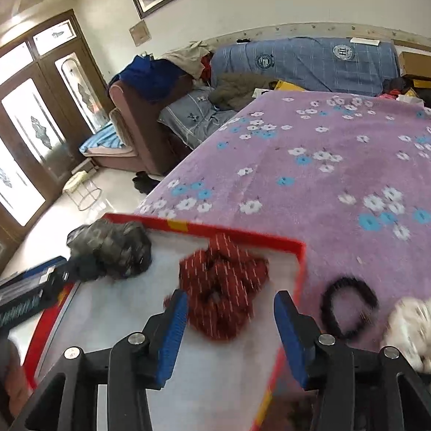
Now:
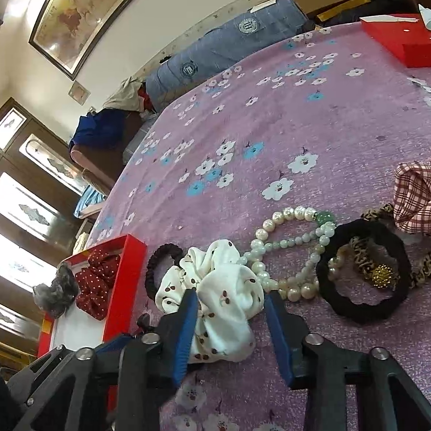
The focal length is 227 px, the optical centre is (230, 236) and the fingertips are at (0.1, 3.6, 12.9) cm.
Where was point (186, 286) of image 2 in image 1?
[425, 339]
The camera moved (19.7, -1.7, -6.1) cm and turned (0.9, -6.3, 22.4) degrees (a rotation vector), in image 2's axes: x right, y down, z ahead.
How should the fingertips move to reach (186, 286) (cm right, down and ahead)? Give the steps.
In image 1: (425, 339)
Lens distortion: too large to triangulate
Estimated depth ≈ 14.6 cm
Right of the camera = (x - centre x) × depth / focal length = (186 - 230) × 14.6 / 227 = -2.8 cm
Down from the camera = (y - centre y) × depth / focal length = (286 - 236) × 14.6 / 227 = 3.2 cm
From the fingertips = (right, down, depth) - fingertips = (-2.8, 3.2, 14.6) - (0.1, 3.6, 12.9) = (-2.9, -0.4, 1.7) cm
If I closed now, would that point be between the fingertips? no
